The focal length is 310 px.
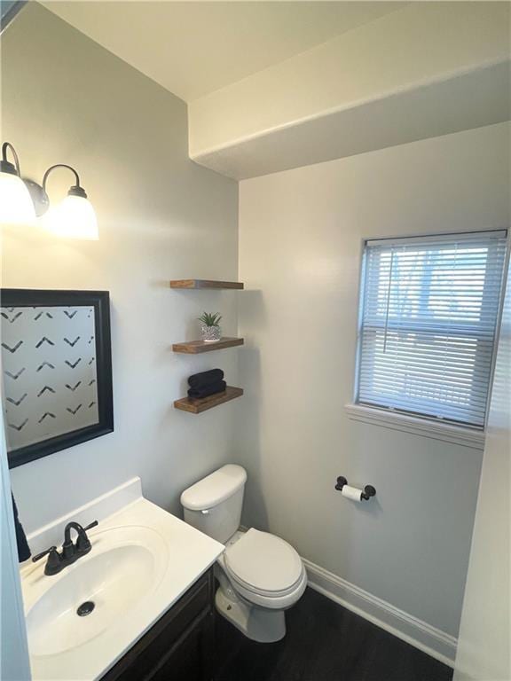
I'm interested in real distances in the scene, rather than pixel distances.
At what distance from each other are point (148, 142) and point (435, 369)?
1.67m

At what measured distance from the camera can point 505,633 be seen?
486 mm

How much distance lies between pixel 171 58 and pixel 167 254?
30.0 inches

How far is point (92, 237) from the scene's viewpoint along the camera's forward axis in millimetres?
1108

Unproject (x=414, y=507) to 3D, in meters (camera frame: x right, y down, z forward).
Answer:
(0.79, 0.82, 1.55)

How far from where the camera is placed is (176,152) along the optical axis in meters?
1.51

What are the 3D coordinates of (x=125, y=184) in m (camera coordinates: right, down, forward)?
(-0.55, -0.66, 1.32)

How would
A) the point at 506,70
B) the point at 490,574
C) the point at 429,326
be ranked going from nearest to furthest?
the point at 490,574
the point at 506,70
the point at 429,326

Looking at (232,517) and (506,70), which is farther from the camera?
(232,517)

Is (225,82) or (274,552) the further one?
(274,552)

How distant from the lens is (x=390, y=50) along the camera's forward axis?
3.44 feet

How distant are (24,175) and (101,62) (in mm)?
571

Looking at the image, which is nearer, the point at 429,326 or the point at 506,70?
the point at 506,70

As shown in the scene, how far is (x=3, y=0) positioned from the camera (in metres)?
0.42

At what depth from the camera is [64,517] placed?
123 cm

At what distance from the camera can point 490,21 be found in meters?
0.92

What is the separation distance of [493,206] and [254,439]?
5.63ft

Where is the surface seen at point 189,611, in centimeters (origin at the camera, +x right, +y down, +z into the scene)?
(-24, 99, 115)

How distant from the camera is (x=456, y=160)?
51.4 inches

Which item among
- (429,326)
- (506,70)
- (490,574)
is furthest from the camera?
(429,326)

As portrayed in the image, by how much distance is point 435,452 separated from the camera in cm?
147

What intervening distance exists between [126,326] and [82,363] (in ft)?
0.79

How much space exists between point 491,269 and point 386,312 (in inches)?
17.7
